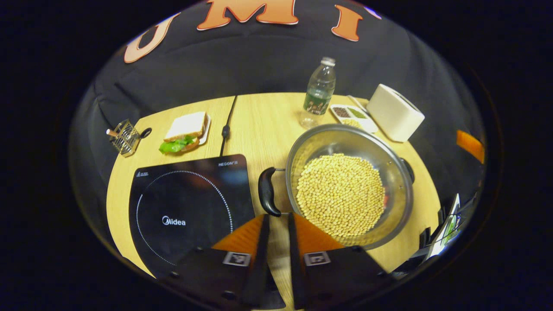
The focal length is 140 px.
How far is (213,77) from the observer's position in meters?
0.396

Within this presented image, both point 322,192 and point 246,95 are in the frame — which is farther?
point 246,95

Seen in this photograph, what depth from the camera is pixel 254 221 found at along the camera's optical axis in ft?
0.411

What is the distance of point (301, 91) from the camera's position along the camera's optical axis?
0.539 m

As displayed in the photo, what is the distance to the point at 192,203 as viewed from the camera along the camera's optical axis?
0.169 metres

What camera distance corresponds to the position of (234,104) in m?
0.417

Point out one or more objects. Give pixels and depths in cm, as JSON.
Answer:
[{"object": "wooden table", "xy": [264, 116], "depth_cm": 38.0}, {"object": "induction cooktop", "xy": [190, 202], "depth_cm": 16.8}]

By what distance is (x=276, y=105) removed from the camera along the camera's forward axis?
42.6 centimetres

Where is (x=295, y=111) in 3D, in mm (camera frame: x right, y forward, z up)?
(60, 409, 162)

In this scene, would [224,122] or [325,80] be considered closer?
[325,80]

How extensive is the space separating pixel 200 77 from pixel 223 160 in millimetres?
431

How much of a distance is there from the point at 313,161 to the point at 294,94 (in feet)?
1.200

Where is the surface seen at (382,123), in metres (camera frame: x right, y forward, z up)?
(0.376, 0.364, 0.133)

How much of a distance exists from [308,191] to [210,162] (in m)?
0.184

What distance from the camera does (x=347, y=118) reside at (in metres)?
0.379

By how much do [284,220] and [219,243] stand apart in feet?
0.493

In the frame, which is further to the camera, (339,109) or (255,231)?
(339,109)

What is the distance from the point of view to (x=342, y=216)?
20.5 cm
